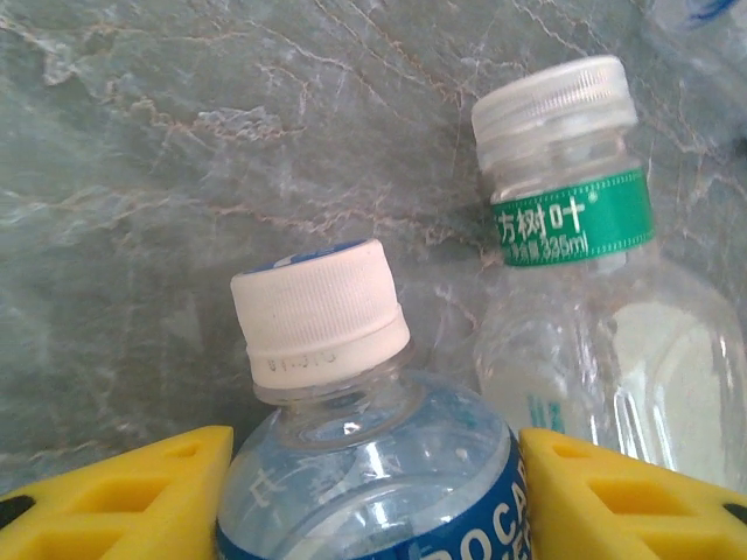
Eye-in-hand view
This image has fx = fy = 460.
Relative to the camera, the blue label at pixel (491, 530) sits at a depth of 6.9 cm.
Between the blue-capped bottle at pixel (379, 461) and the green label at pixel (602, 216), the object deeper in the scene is the green label.
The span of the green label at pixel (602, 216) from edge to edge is 1.8 cm.
